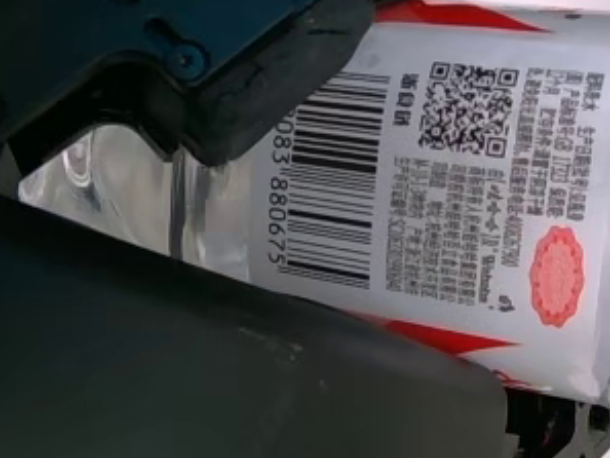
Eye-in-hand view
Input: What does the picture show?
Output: A close-up of dark gripper jaws around a clear plastic bottle with a red-and-white label that has a barcode and Chinese text.
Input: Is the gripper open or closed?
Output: Partly open, around a bottle
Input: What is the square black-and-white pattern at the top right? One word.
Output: Code
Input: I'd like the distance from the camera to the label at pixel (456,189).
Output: It's roughly 9.3 cm from the lens.
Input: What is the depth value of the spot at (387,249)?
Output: It's 9.7 cm away.
